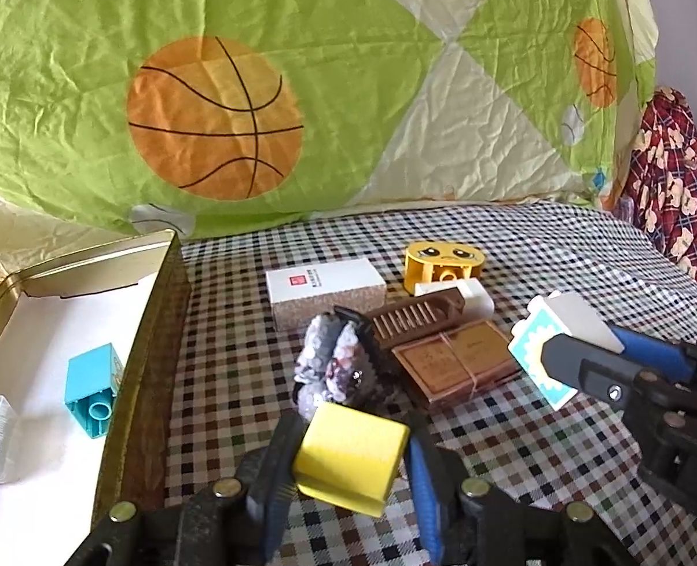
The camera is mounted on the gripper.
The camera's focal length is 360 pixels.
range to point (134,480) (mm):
105
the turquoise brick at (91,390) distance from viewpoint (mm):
138
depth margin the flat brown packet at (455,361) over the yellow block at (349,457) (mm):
95
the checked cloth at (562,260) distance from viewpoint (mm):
335
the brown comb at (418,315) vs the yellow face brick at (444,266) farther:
yellow face brick
